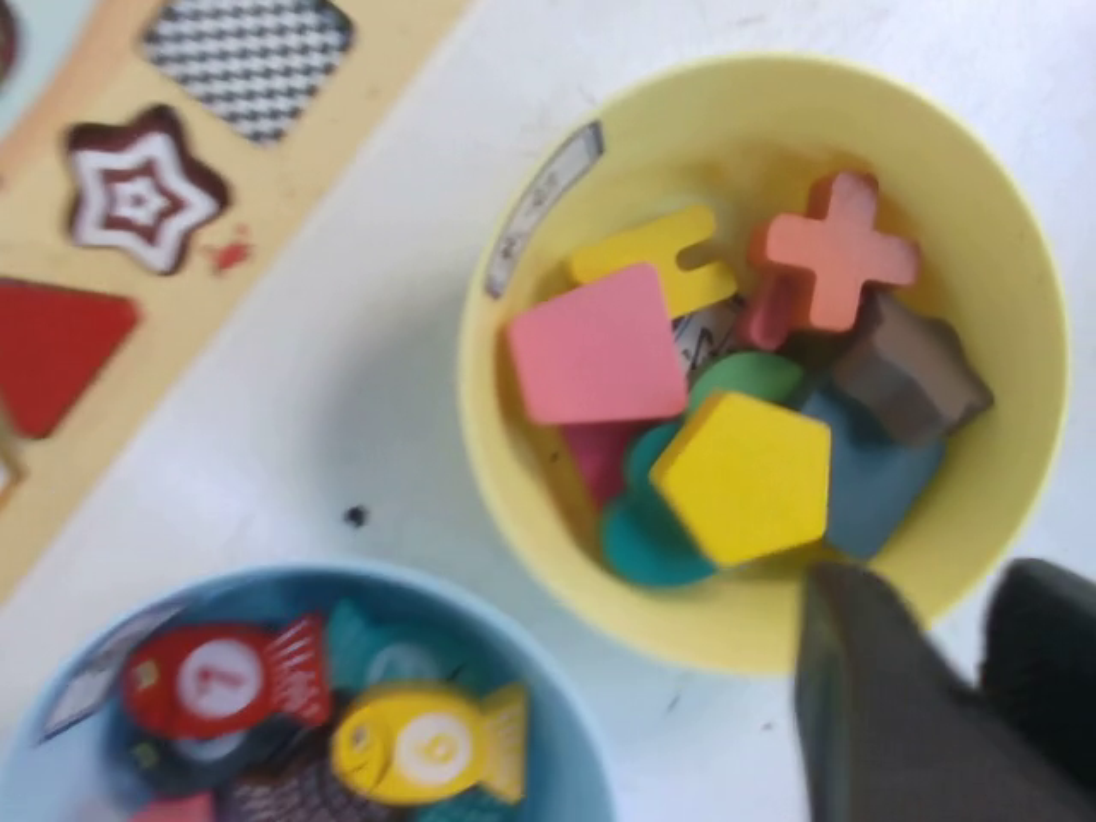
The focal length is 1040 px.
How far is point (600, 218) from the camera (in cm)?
22.9
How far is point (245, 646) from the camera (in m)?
0.215
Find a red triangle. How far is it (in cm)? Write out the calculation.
Location: (50, 343)
Endpoints: (46, 436), (70, 290)
Apparent span = sqrt((70 - 46)^2 + (436 - 290)^2) = 148 px
True span: about 3.1 cm
Depth = focal length * true span / apparent span = 1040 * 3.1 / 148 = 21.8 cm
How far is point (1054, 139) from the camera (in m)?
0.255
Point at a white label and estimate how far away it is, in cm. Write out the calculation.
Location: (540, 206)
Endpoints: (483, 287), (599, 121)
Apparent span = sqrt((599 - 483)^2 + (287 - 121)^2) = 203 px
True span: about 3.8 cm
Depth = focal length * true span / apparent span = 1040 * 3.8 / 203 = 19.5 cm
